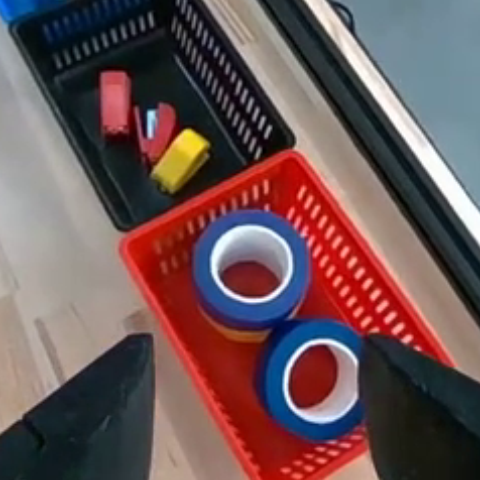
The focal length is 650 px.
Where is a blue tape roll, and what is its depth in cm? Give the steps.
Location: (323, 420)
Edge pixels: (307, 321), (310, 440)
Size in the image = √((310 - 307)² + (440 - 321)²) = 119 px
Real size ≈ 6.0 cm
Distance from the camera = focal length × real size / size in the image = 650 × 6.0 / 119 = 32.8 cm
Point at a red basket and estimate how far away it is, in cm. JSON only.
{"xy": [355, 295], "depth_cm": 36.5}
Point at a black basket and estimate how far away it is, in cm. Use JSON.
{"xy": [136, 27], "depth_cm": 44.1}
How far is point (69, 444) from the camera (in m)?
0.068
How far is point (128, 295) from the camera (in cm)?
39.2
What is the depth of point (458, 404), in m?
0.077
